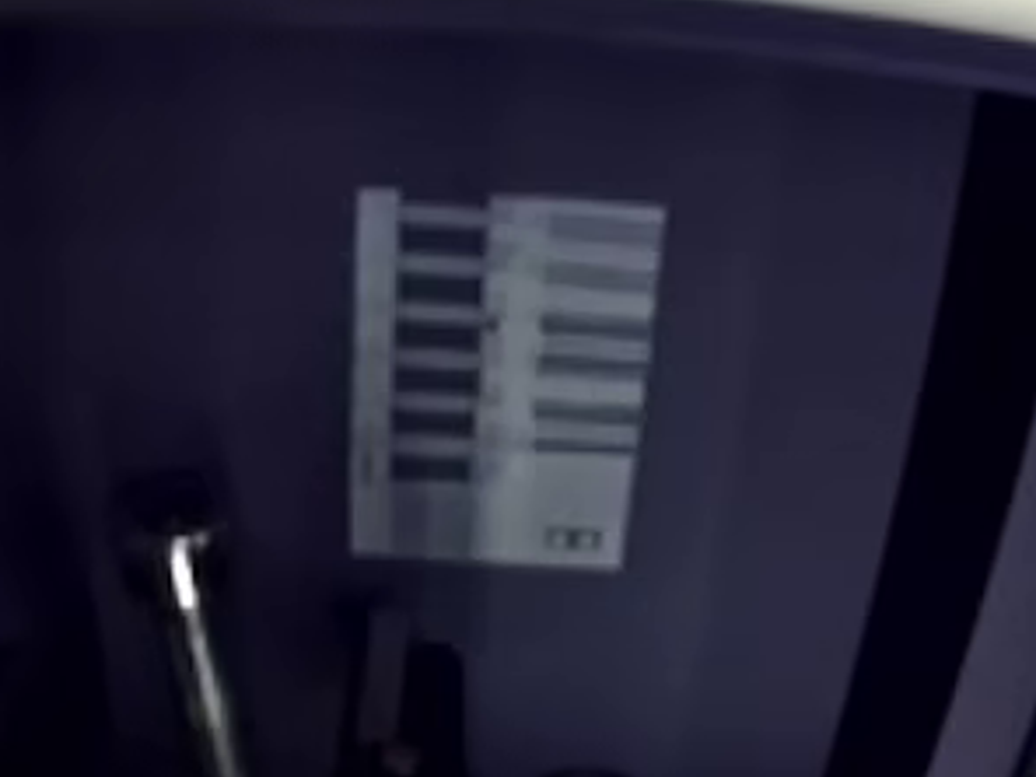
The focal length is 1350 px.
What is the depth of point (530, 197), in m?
0.152
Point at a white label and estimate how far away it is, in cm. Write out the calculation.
Position in the image: (509, 285)
Endpoints: (355, 370), (645, 387)
Size in the image = sqrt((645 - 355)^2 + (387 - 370)^2) = 290 px
Real size: about 3.6 cm
Depth = focal length * real size / size in the image = 1350 * 3.6 / 290 = 16.8 cm
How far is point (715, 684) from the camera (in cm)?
18.7
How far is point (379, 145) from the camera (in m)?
0.149
